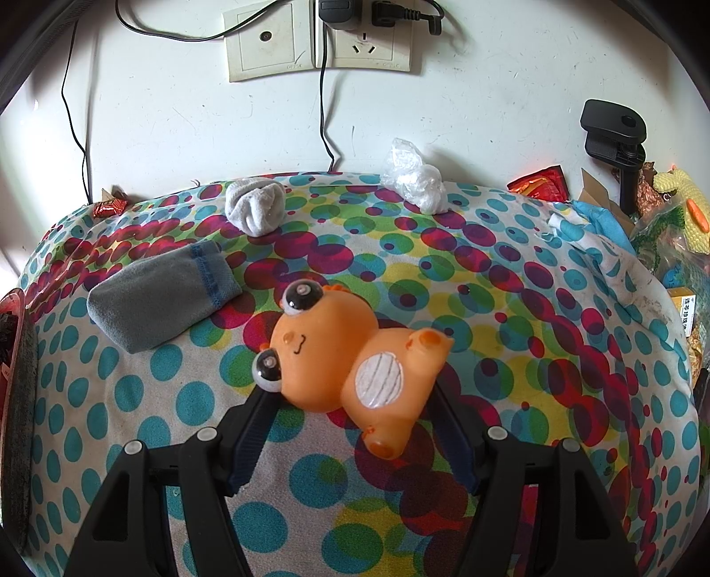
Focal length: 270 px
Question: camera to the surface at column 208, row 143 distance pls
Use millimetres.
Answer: 230 mm

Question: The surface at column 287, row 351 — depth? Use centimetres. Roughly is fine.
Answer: 9 cm

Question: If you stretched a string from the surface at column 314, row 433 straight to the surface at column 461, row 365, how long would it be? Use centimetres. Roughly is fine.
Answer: 8 cm

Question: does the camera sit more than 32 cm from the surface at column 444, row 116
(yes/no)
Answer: no

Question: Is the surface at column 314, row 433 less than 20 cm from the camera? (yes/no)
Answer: yes

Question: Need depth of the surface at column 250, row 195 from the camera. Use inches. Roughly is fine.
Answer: 7 in

